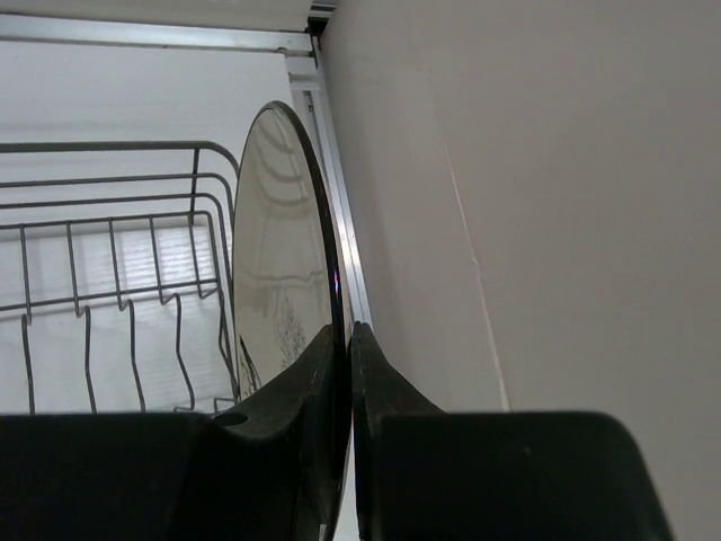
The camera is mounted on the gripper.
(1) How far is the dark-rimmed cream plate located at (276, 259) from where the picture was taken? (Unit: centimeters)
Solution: around 20.5 cm
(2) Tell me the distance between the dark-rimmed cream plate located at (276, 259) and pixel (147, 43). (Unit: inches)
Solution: around 13.6 in
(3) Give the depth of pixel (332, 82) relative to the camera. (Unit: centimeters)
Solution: around 49.4 cm
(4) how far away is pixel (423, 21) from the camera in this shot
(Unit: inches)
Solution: around 13.1 in
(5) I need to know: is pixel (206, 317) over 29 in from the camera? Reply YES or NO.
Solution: NO
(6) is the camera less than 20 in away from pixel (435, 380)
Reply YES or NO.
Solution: YES
